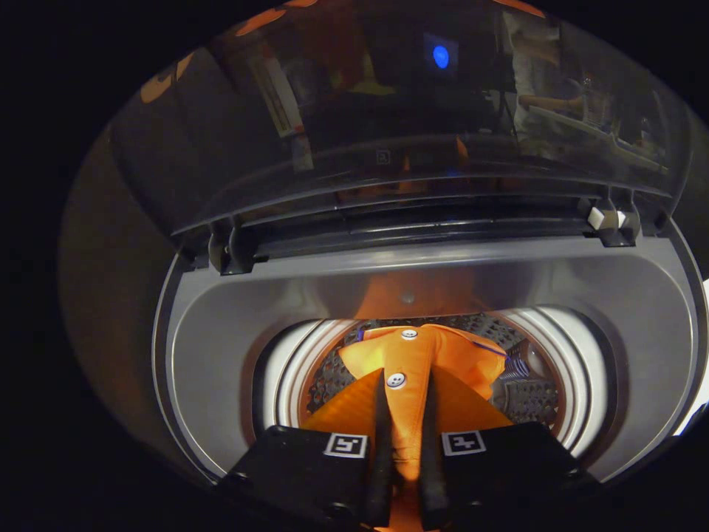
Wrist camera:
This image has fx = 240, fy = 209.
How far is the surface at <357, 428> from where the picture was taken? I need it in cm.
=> ~8.1 cm.
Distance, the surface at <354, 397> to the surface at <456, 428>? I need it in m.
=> ~0.055 m.
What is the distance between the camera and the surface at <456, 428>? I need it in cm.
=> ~7.0 cm.
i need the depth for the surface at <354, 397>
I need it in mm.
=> ~106 mm.
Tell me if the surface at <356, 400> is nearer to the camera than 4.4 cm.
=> No.
